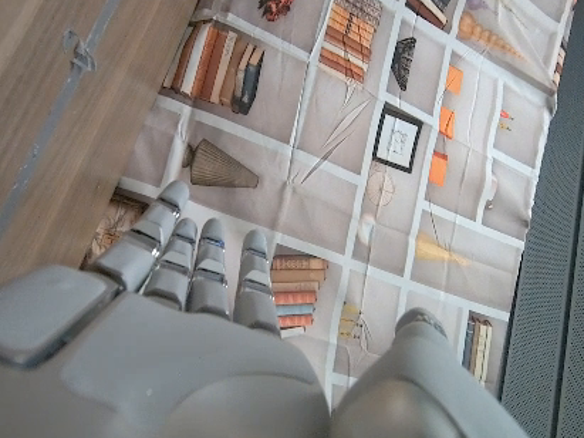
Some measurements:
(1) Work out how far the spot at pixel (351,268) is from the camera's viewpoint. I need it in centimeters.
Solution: 62.3 cm
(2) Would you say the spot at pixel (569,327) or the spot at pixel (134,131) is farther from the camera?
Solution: the spot at pixel (569,327)
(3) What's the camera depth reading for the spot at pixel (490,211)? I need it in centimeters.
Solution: 76.9 cm
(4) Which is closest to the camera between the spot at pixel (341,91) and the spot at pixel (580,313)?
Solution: the spot at pixel (341,91)
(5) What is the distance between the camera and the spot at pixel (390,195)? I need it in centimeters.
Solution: 67.0 cm
